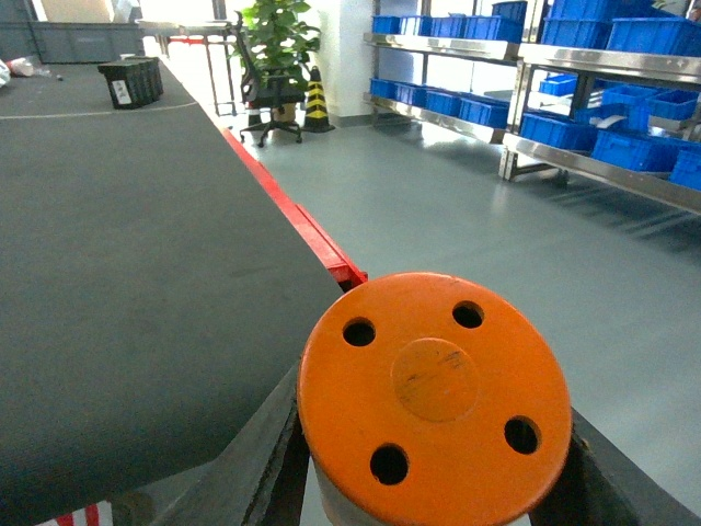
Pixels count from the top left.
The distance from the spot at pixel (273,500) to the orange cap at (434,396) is 28mm.
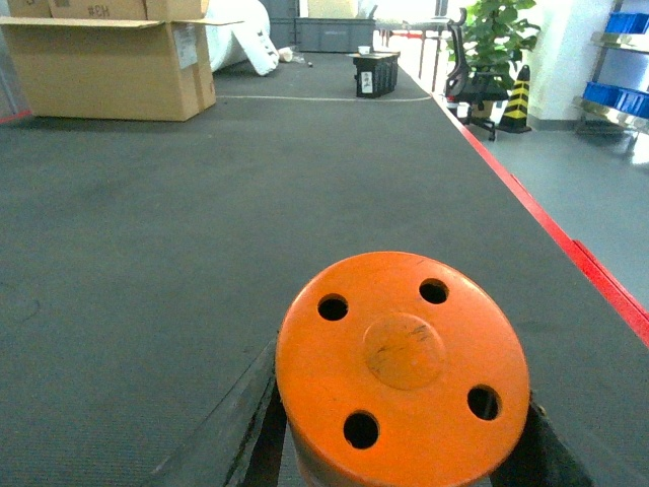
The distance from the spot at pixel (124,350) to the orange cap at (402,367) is 390mm.
